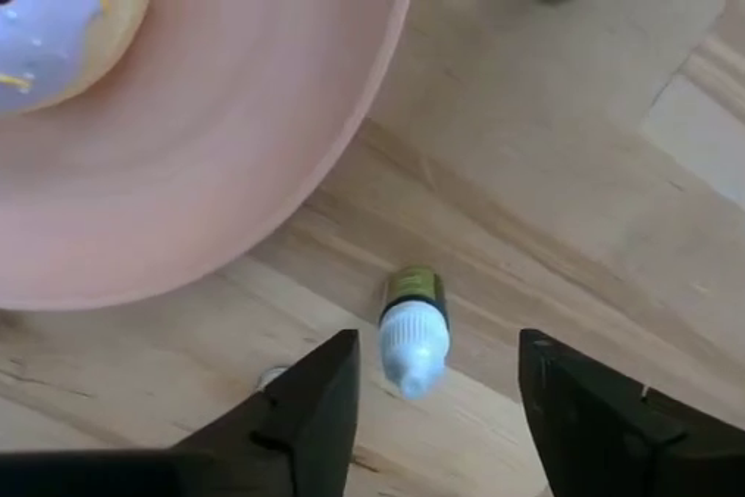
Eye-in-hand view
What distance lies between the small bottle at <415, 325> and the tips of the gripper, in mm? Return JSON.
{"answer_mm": 8}
